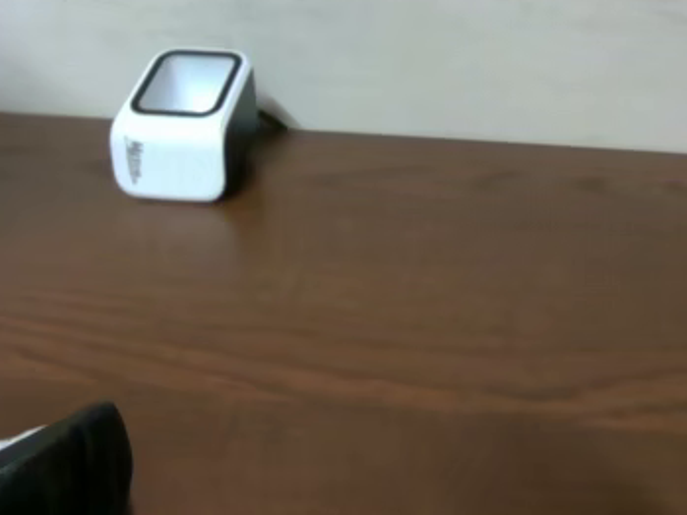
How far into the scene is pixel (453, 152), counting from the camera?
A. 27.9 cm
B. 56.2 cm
B
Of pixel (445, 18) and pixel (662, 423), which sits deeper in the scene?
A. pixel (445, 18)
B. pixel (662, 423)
A
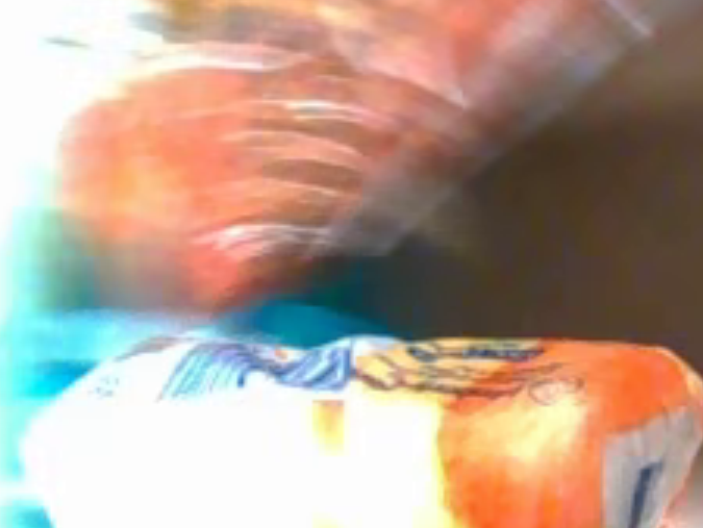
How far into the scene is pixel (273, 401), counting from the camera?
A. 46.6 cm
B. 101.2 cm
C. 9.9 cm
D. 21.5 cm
C
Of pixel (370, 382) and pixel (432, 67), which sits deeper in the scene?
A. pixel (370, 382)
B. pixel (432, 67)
B
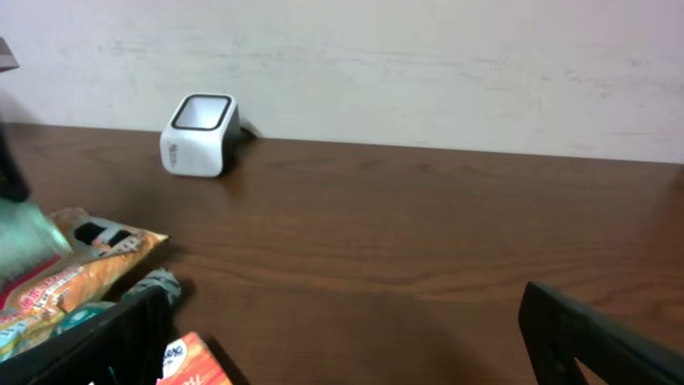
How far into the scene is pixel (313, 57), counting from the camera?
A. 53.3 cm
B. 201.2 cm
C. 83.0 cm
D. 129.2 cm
A
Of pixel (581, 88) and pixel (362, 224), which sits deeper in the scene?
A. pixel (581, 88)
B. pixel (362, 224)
A
